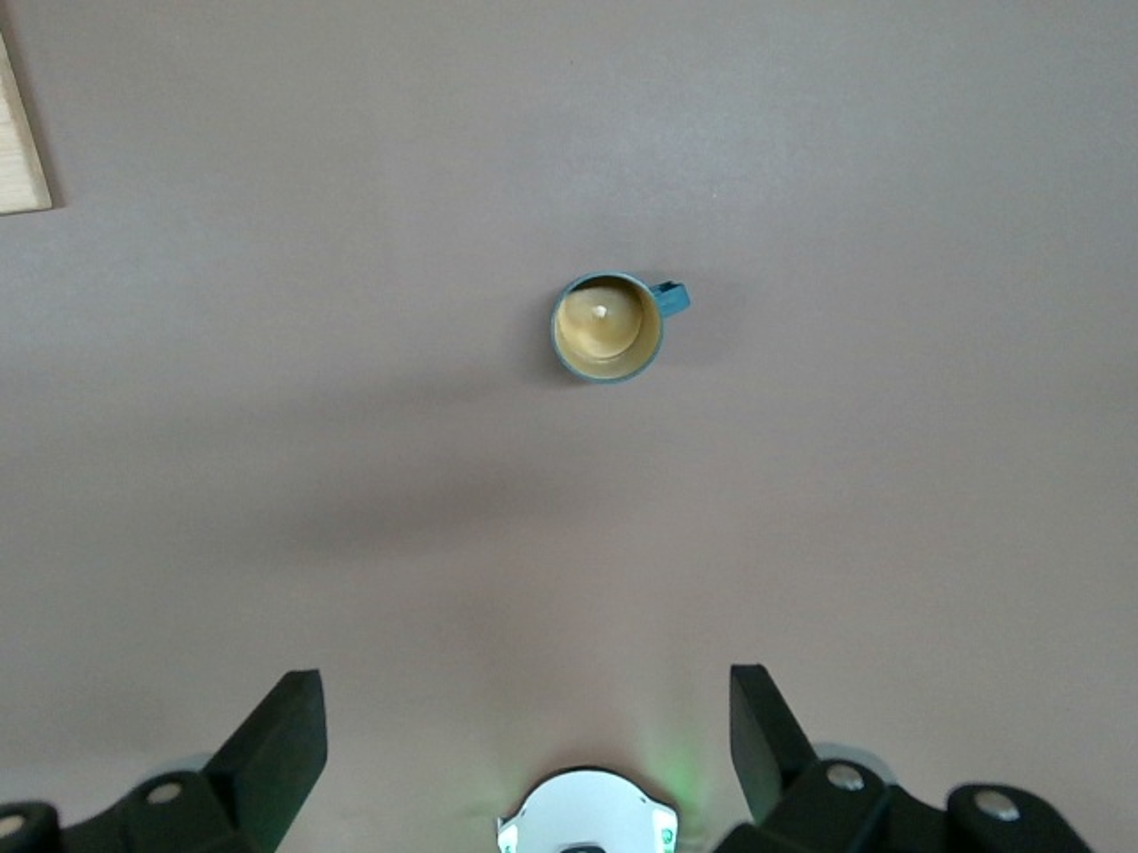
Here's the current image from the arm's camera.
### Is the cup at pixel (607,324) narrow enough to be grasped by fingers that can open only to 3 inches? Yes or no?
No.

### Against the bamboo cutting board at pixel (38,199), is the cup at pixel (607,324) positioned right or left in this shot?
right

